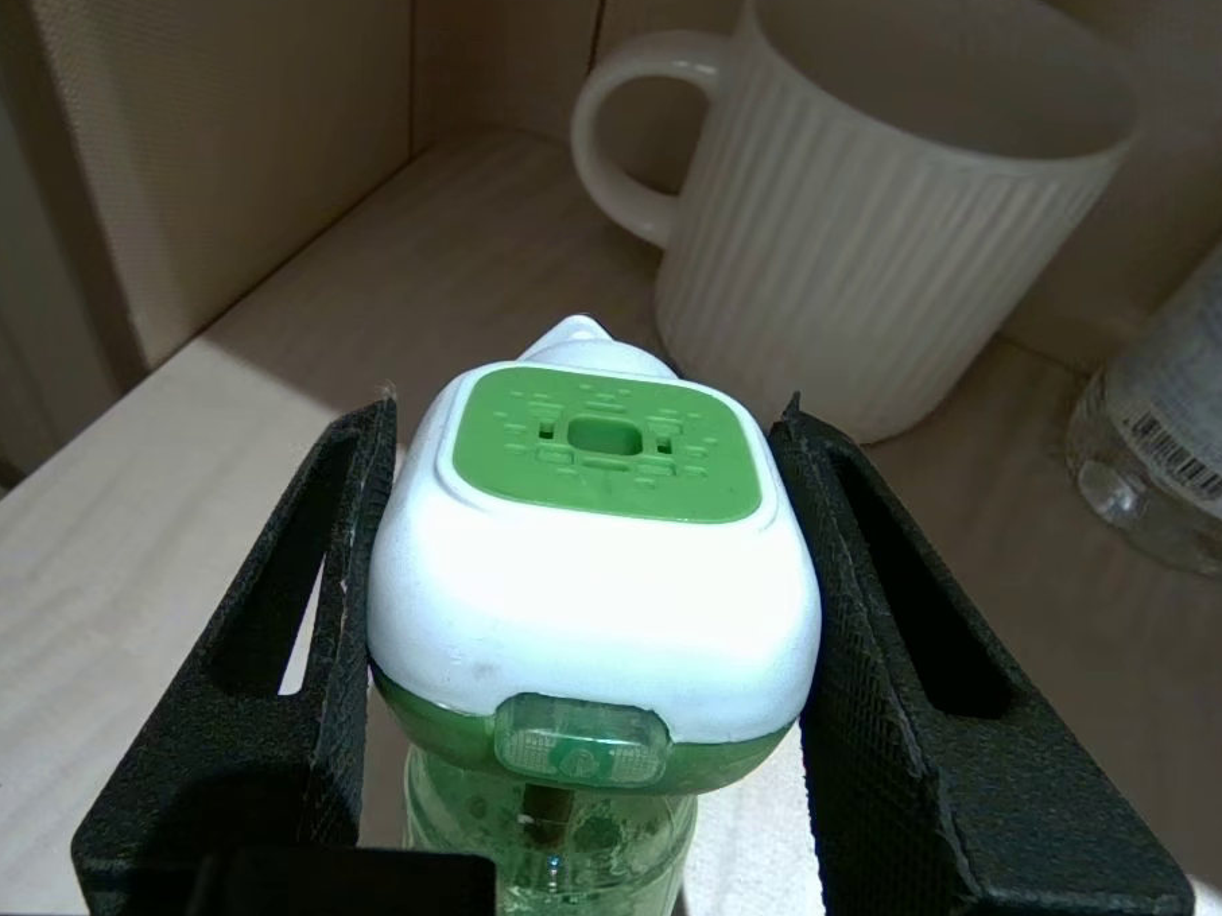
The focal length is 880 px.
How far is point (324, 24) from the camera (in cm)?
22.7
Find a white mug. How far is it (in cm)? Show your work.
Pixel: (926, 112)
Endpoints: (663, 32), (1016, 303)
Size in pixels = √((1016 - 663)² + (303 - 32)²) = 445 px
Real size ≈ 10.7 cm
Depth = focal length × real size / size in pixels = 880 × 10.7 / 445 = 21.2 cm
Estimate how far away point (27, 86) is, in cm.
17.4
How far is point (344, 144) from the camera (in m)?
0.261
